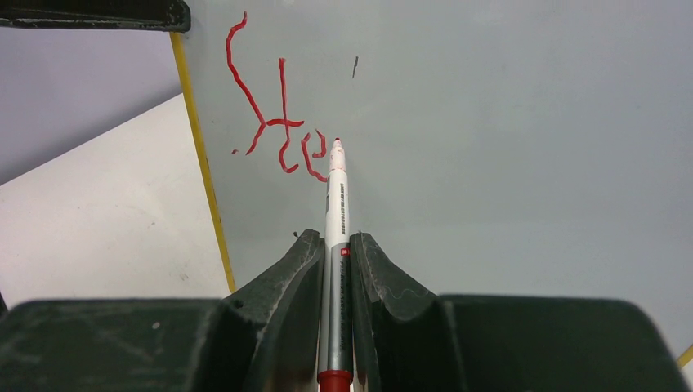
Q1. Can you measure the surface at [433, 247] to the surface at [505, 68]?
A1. Around 11.9 centimeters.

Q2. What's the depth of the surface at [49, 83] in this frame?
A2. Around 45.7 centimeters.

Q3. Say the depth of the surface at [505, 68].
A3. Around 17.0 centimeters.

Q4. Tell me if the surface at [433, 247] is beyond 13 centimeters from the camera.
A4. Yes.

